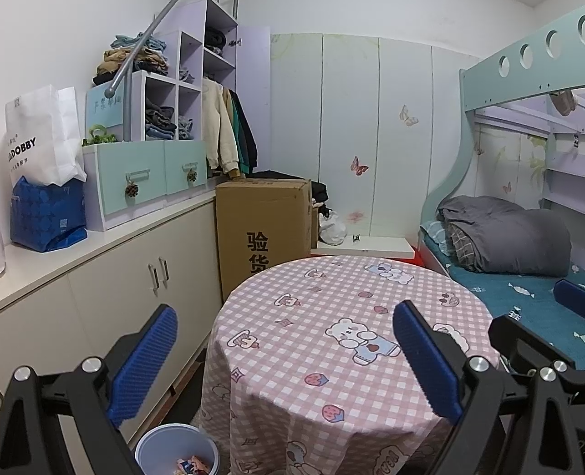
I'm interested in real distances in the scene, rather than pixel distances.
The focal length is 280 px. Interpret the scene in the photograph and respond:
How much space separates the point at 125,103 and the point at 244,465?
46.24 inches

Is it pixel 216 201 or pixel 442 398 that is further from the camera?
pixel 216 201

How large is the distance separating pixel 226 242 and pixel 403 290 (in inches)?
39.32

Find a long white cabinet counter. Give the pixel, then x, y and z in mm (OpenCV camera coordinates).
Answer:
(54, 260), at (-631, 68, 543)

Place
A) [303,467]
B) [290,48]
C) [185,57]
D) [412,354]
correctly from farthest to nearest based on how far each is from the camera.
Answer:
1. [290,48]
2. [185,57]
3. [303,467]
4. [412,354]

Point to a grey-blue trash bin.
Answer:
(179,466)

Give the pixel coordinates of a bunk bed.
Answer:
(532, 288)

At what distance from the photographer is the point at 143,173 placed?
0.948 m

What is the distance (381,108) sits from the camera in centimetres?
172.0

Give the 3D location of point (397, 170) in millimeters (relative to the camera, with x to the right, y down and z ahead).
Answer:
(744, -464, 1838)

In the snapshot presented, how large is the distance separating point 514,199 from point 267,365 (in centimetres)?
227.2

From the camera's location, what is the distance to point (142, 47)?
81.8 cm

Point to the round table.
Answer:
(327, 302)

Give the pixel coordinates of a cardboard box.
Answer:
(263, 224)

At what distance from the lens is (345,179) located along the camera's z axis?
75.57 inches

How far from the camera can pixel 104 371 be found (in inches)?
2.61

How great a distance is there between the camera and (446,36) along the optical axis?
4.757 ft

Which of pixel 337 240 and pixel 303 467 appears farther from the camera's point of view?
pixel 337 240

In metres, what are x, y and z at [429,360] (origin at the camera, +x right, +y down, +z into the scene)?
(0.046, 0.042, 0.080)

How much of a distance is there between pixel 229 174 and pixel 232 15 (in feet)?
4.201

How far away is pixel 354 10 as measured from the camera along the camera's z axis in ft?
4.965

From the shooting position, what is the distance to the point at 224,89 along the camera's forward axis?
1.466 meters
